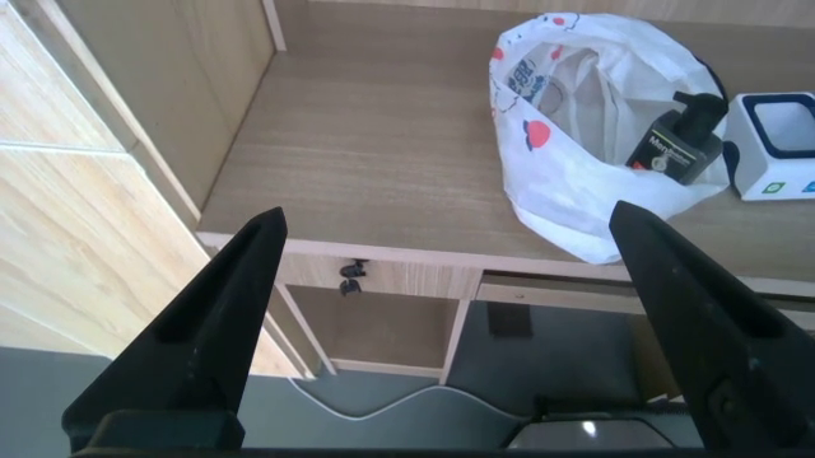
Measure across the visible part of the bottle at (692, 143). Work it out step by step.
Real span ≈ 6.3 cm
Endpoints: (656, 119), (714, 158)
Apparent span = √((714 − 656)² + (158 − 119)²) = 70 px
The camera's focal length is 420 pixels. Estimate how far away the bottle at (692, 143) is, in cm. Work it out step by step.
Distance from the camera = focal length × real span / apparent span = 420 × 6.3 / 70 = 37.8 cm
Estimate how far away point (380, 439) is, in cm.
98.5
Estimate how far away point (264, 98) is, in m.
0.558
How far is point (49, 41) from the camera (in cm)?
27.3
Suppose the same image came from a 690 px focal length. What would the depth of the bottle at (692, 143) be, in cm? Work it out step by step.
Distance from the camera = focal length × real span / apparent span = 690 × 6.3 / 70 = 62.1 cm
